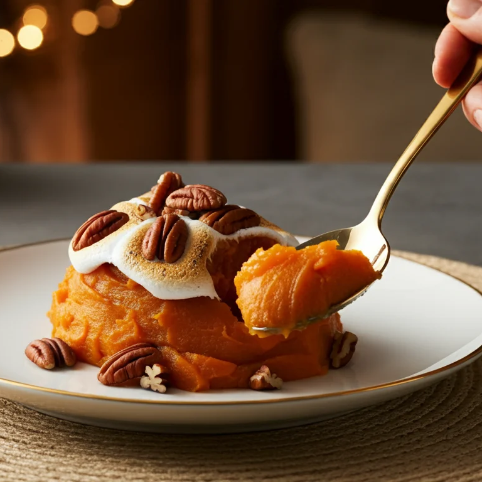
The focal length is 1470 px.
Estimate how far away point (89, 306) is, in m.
0.596
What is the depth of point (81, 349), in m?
0.586
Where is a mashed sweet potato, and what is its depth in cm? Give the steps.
Location: (184, 326)
Edges: (51, 307), (329, 349)
Span in the image = sqrt((329 - 51)**2 + (349 - 307)**2) = 281 px
Real span ~ 11.0 cm
Distance from the camera = focal length * real span / span in the image = 1470 * 11.0 / 281 = 57.5 cm
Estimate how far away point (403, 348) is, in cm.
59.1
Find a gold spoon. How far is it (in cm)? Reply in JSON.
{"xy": [372, 223], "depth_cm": 63.2}
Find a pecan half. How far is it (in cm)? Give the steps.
Location: (128, 364)
Edges: (98, 380), (157, 349)
Span in the image = sqrt((157 - 98)**2 + (380 - 349)**2) = 67 px
Real span ~ 2.5 cm
Distance from the camera = focal length * real span / span in the image = 1470 * 2.5 / 67 = 54.9 cm
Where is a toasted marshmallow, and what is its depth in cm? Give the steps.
Location: (160, 270)
Edges: (69, 257), (297, 242)
Span in the image = sqrt((297 - 69)**2 + (257 - 242)**2) = 228 px
Real span ~ 9.0 cm
Distance from the camera = focal length * real span / span in the image = 1470 * 9.0 / 228 = 58.0 cm
